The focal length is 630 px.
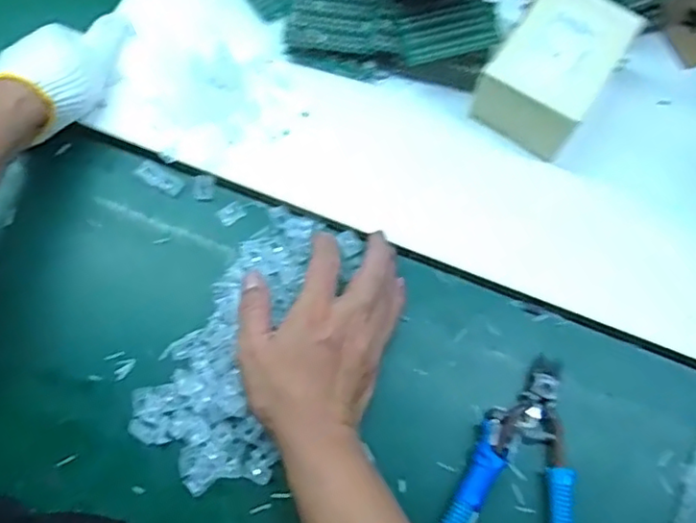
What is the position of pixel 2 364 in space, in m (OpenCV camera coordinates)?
(-0.273, 0.082, 0.492)

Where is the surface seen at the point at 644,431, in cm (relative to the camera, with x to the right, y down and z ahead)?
(22.9, 13.1, 49.3)

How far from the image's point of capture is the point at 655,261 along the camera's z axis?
20.76 inches

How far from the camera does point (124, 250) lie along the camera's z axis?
527 millimetres

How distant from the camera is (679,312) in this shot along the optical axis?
513mm

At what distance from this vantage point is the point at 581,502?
480mm

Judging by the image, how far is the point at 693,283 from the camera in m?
0.523

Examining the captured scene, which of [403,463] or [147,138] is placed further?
[147,138]

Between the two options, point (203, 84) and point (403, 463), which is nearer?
point (403, 463)

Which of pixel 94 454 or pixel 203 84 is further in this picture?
pixel 203 84

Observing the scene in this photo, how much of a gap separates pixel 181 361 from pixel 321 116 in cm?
24.5

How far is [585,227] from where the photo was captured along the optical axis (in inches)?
21.15

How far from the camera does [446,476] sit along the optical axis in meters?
0.476

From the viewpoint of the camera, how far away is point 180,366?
1.626 ft

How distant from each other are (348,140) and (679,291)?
305 mm

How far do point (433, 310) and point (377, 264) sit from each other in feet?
0.213

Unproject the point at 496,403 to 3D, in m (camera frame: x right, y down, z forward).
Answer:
(0.116, 0.111, 0.496)

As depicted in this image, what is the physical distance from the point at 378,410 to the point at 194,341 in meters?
0.156

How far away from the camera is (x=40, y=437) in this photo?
0.478 meters

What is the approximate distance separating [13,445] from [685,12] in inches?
27.86

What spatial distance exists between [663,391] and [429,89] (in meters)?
0.320
